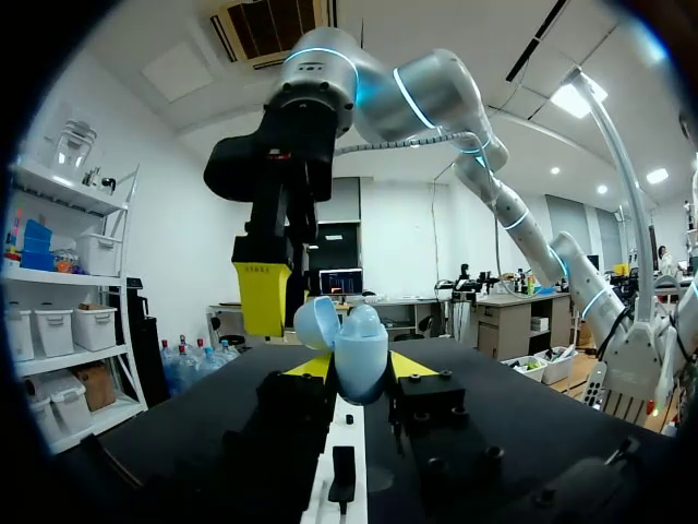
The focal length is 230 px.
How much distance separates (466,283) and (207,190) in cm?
307.1

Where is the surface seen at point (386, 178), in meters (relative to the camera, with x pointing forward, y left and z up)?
(3.105, -0.380, 1.260)

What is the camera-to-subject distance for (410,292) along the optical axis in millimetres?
3005

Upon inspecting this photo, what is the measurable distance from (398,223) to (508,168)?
1789 millimetres

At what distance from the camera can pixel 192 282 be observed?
2023 mm

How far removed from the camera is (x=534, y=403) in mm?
232

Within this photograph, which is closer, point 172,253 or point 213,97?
point 213,97

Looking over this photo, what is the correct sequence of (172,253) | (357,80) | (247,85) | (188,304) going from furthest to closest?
(188,304), (172,253), (247,85), (357,80)

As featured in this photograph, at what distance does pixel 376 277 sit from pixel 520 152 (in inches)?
98.70

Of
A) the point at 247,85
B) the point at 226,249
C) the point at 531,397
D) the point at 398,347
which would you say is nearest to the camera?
the point at 531,397

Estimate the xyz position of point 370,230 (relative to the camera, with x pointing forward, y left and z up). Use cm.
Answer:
(310.9, -14.0, 48.8)

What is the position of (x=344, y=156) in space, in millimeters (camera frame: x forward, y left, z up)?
(2504, 189, 1304)

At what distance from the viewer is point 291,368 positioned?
510 millimetres

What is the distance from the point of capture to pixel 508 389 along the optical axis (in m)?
0.304

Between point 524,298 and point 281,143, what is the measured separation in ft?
7.028

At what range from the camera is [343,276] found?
111.52 inches

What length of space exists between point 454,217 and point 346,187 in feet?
5.335

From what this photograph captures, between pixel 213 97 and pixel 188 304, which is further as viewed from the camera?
pixel 188 304

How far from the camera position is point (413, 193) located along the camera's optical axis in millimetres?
3152

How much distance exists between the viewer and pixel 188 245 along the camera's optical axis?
196.3cm

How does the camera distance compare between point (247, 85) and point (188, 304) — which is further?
point (188, 304)

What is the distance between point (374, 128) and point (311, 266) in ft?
9.756

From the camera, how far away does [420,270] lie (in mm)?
3044
